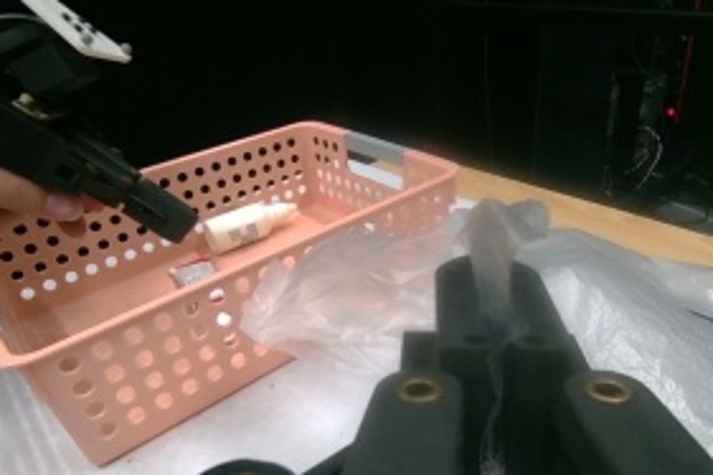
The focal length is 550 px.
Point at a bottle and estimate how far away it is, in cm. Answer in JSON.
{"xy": [234, 229], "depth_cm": 47.0}
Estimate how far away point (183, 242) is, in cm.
47.4
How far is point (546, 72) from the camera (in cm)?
138.0
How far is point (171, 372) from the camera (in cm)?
29.3
